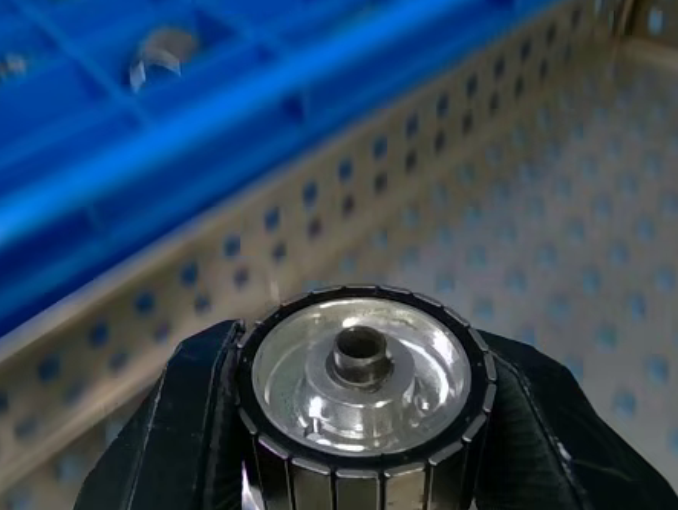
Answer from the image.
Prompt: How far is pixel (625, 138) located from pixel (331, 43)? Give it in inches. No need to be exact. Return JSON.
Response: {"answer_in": 5}

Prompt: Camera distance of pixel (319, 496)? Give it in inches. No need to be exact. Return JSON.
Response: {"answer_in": 3}

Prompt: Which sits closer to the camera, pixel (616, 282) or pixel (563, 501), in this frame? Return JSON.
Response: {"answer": "pixel (563, 501)"}

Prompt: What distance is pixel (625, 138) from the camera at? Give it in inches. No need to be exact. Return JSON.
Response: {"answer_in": 9}

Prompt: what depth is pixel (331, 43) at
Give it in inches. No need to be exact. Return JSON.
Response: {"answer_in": 7}

